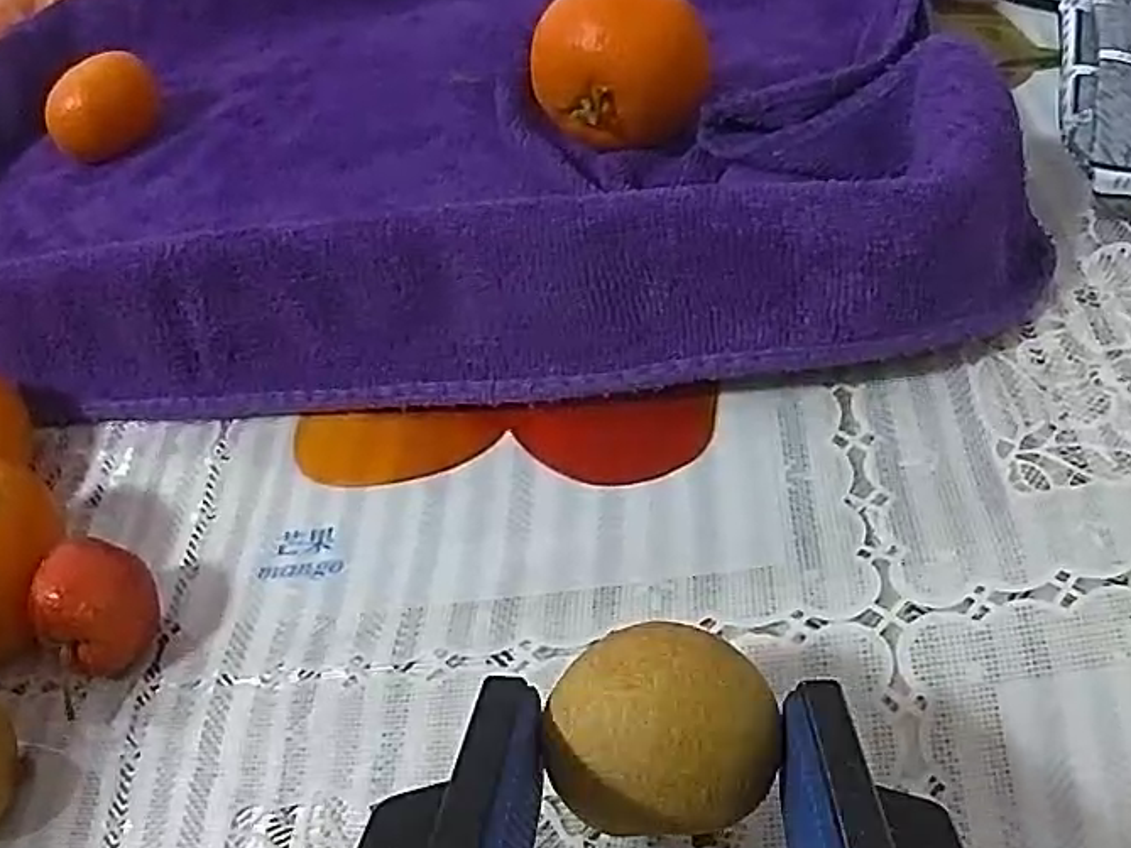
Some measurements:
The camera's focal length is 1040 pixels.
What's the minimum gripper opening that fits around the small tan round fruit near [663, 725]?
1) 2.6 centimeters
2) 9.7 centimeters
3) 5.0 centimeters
1) 2.6 centimeters
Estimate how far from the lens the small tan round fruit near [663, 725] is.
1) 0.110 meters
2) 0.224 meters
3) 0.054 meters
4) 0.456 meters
1) 0.110 meters
